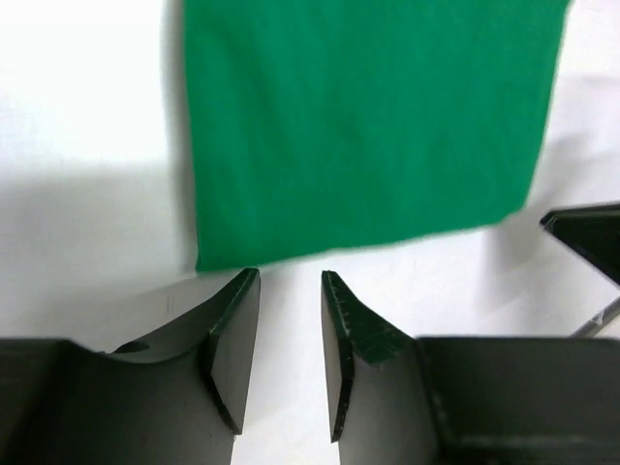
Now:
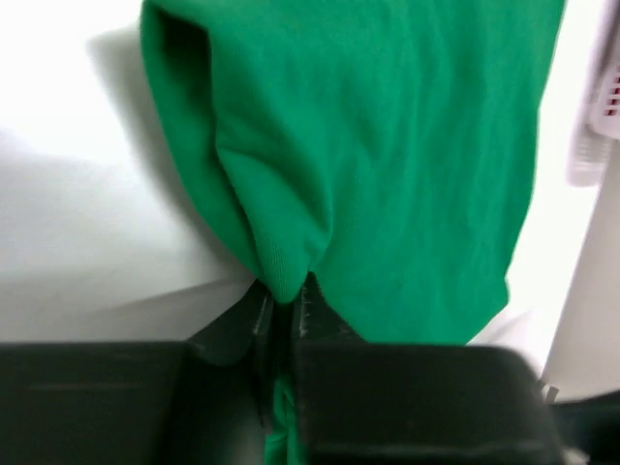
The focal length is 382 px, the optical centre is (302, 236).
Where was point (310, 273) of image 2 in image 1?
moved
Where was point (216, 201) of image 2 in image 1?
moved
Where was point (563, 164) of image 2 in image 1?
out of view
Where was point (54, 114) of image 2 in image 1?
out of view
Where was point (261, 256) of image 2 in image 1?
moved
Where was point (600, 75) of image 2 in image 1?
out of view
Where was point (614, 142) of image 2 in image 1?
out of view
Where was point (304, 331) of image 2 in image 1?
on the gripper
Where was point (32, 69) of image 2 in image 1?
out of view
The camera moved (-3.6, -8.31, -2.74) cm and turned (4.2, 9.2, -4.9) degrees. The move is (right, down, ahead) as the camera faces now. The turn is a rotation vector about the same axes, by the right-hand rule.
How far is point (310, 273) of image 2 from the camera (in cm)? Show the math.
In image 1: it moved, so can't triangulate
Depth ≈ 13.7 cm
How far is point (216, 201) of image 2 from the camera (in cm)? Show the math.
In image 1: it moved, so can't triangulate
Depth ≈ 11.6 cm
